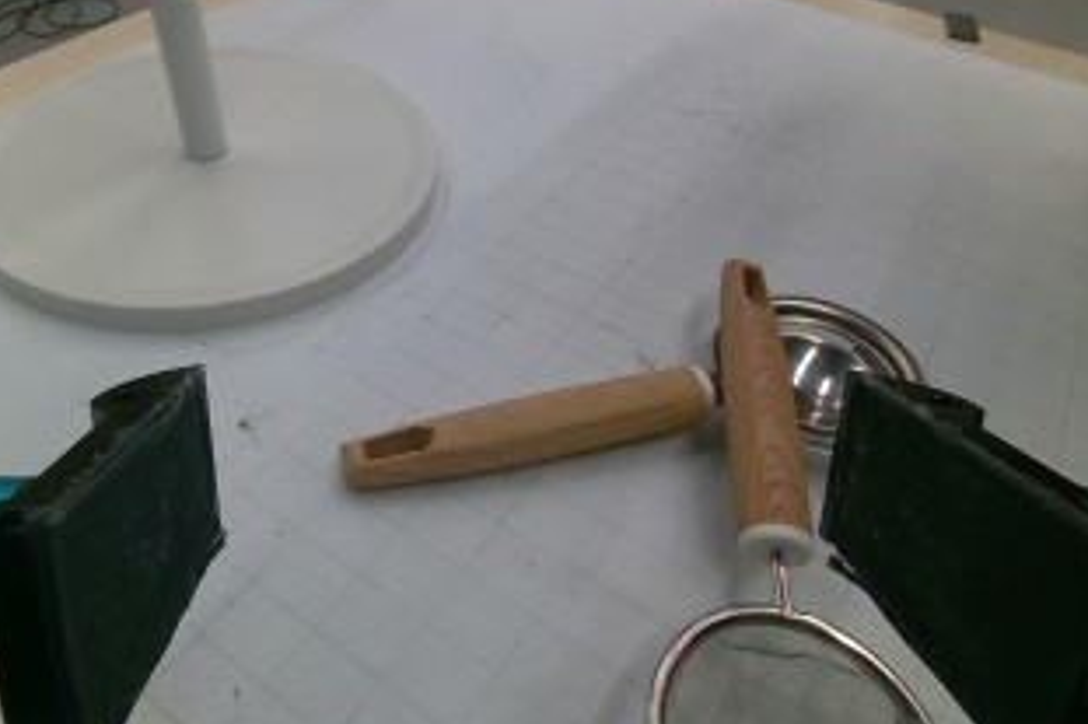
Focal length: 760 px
1. Any idea how wide the wooden handle seen at (540, 428) is, in millimeters? Leave out the unit.
19
2. How long does the wooden handle seen at (540, 428) measure from end to end, in millimeters? Leave out the unit.
122
